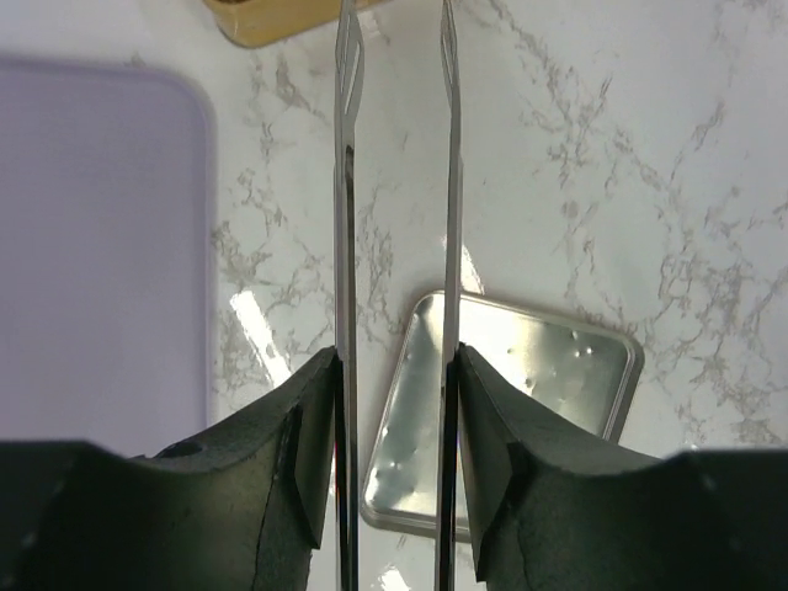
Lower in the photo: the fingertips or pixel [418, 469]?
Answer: Pixel [418, 469].
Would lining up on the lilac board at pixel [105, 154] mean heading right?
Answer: Nope.
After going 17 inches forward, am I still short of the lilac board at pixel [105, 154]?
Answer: Nope.
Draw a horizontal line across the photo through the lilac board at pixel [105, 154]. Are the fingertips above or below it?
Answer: Below.
